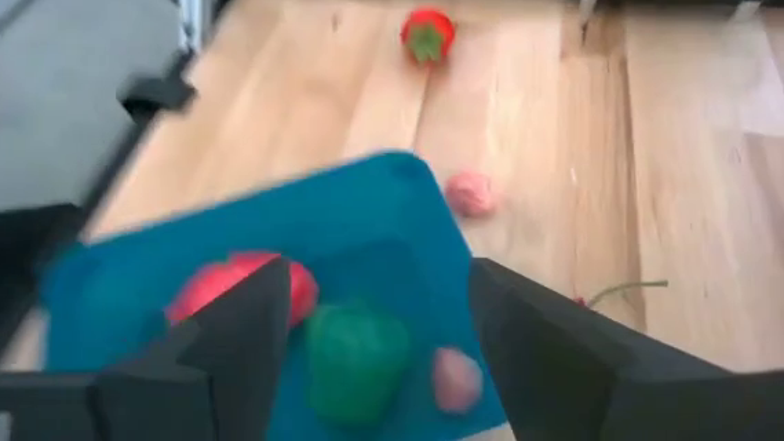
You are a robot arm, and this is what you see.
grip width for the red fruit located at x=427, y=26	0.038 metres
the red fruit located at x=427, y=26 depth	0.321 metres
